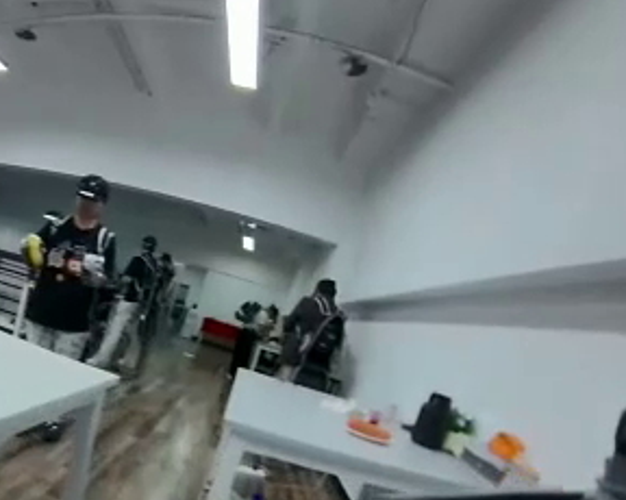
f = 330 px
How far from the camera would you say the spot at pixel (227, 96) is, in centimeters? 360.8 centimeters
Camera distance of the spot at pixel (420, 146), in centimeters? 273.1 centimeters
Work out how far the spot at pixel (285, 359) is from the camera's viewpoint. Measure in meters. 2.404 meters
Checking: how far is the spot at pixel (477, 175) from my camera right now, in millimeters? 1777 millimeters
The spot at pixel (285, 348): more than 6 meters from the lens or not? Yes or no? No
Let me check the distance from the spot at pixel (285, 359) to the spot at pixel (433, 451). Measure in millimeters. 1474 millimeters
